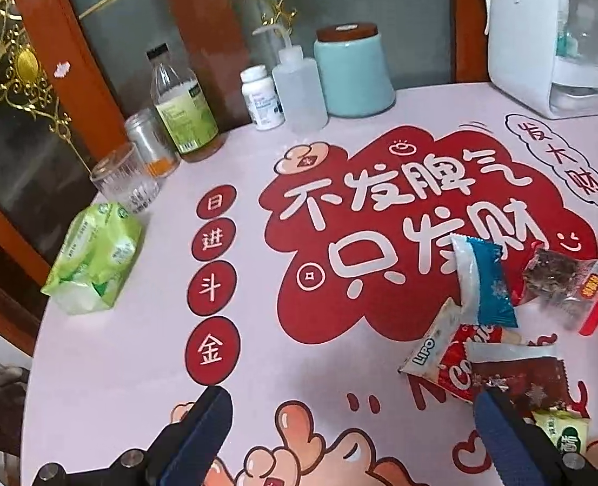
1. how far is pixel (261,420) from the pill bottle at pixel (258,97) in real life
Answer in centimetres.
about 42.7 centimetres
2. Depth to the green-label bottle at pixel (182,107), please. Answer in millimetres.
about 430 millimetres
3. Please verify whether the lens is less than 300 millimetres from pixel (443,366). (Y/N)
Y
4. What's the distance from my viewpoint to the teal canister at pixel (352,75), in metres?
about 0.417 metres
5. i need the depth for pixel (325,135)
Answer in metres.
about 0.449 metres
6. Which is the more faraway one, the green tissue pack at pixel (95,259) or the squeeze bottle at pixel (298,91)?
the squeeze bottle
